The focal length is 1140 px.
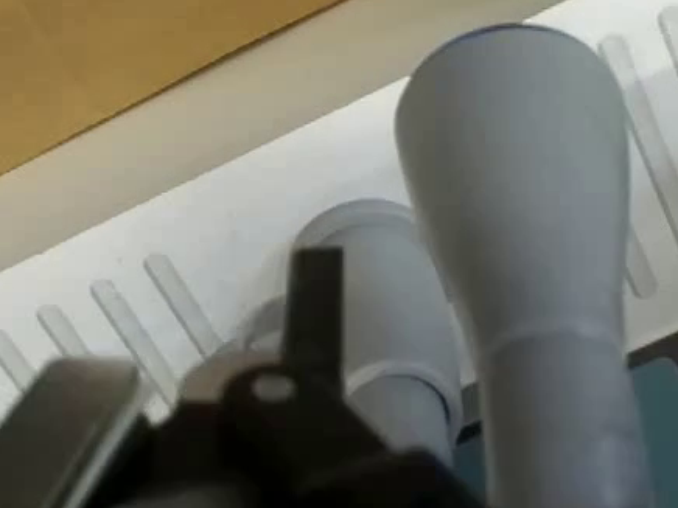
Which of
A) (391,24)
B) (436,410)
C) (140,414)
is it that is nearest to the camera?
(140,414)

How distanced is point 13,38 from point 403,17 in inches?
5.63

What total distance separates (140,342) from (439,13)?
13.9 centimetres

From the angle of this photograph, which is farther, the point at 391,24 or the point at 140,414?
the point at 391,24

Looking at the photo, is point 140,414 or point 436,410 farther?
point 436,410

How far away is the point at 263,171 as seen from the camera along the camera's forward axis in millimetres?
334

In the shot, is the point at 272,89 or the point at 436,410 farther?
the point at 272,89

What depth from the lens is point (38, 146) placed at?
0.429 meters

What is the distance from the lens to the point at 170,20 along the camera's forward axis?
406 millimetres

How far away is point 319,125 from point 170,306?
0.076 meters

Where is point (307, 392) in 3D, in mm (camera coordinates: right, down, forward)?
(-3, 15, 122)

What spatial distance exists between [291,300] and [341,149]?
0.190m

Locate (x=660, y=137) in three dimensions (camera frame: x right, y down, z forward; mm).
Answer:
(95, -35, 332)

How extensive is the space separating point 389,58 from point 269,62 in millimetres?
66

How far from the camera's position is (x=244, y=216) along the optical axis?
0.341m

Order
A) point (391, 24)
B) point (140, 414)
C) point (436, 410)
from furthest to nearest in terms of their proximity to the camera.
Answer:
point (391, 24) → point (436, 410) → point (140, 414)

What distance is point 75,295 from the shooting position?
35.4 cm

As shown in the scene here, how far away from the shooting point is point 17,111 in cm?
42.1

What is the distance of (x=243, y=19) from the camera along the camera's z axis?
1.335 ft

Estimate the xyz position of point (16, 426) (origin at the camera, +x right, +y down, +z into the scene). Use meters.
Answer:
(-0.032, 0.017, 0.115)

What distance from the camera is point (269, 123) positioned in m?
0.343

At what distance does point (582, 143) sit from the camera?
6.49 inches

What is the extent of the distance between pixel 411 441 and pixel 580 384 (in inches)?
4.78
